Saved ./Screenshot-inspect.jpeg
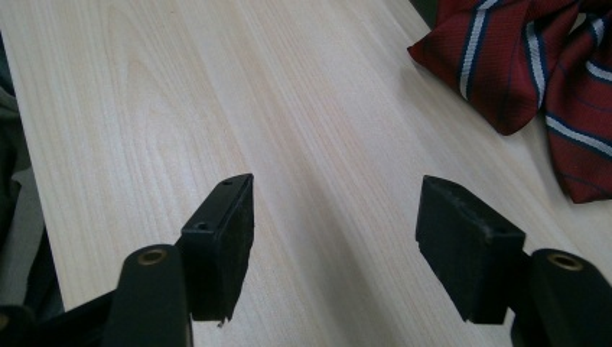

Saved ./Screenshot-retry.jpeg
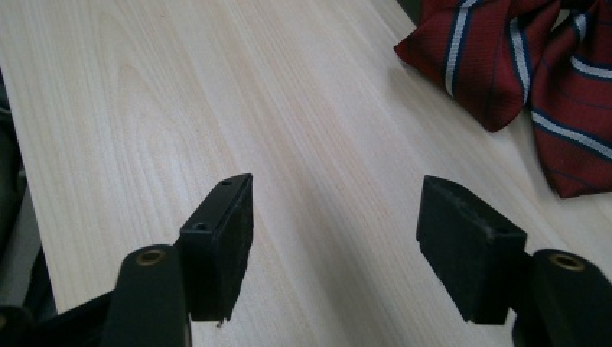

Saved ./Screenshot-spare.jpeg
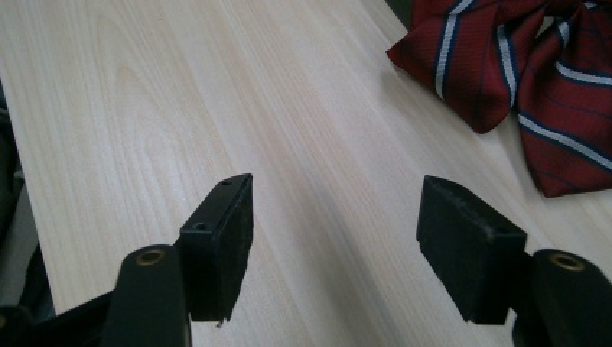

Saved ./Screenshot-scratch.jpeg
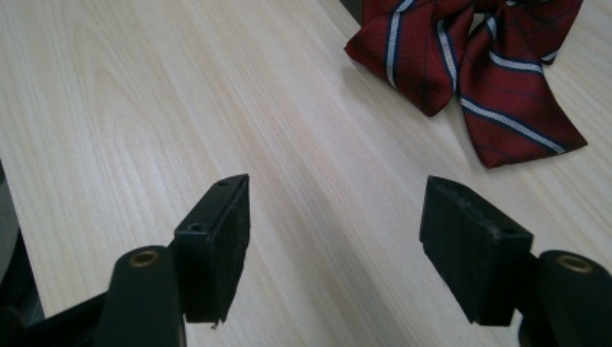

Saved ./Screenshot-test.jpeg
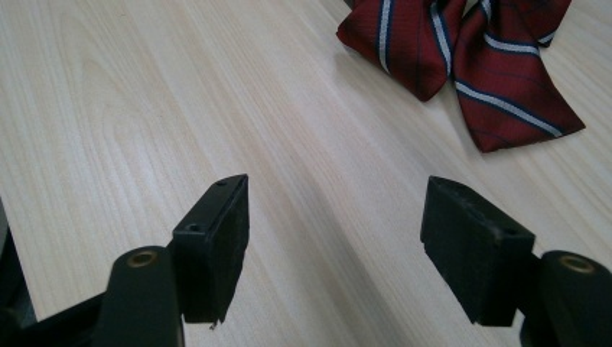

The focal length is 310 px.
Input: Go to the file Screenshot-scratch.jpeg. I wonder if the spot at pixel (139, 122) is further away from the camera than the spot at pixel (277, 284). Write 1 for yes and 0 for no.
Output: 1
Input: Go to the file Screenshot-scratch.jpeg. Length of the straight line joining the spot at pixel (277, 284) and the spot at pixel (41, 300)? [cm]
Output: ~12.0 centimeters
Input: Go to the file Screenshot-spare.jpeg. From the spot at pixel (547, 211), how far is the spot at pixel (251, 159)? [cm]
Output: ~15.0 centimeters
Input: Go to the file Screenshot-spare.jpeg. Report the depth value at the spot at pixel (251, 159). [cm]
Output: ~16.7 centimeters
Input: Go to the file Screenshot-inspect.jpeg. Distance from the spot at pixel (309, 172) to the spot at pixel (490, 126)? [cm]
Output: ~9.5 centimeters
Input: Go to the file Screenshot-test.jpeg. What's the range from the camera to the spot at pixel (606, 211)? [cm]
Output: ~16.1 centimeters
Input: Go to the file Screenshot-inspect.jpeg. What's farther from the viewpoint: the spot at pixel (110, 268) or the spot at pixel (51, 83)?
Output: the spot at pixel (51, 83)
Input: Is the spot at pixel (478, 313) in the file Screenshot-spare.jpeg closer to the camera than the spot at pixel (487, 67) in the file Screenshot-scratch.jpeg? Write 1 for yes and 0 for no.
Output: 1
